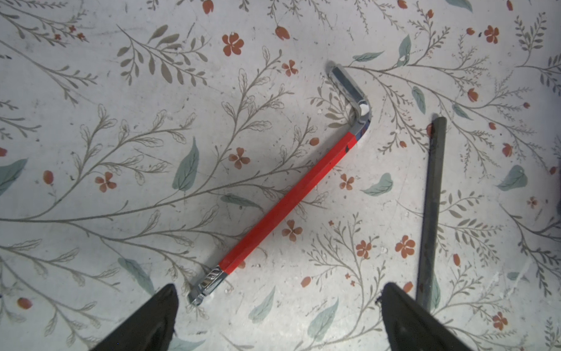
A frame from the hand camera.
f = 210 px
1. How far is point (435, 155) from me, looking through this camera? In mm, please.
In this image, the depth of point (435, 155) is roughly 169 millimeters.
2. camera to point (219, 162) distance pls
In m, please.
In this image, the depth of point (219, 162) is roughly 0.15 meters.
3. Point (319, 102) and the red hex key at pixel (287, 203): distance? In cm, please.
The straight-line distance between point (319, 102) and the red hex key at pixel (287, 203) is 8 centimeters.
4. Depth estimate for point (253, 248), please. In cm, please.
Point (253, 248) is at a depth of 14 centimeters.
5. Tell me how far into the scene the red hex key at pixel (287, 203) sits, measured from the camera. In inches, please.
The red hex key at pixel (287, 203) lies at roughly 6 inches from the camera.
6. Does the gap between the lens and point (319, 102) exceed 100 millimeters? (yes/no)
Yes.
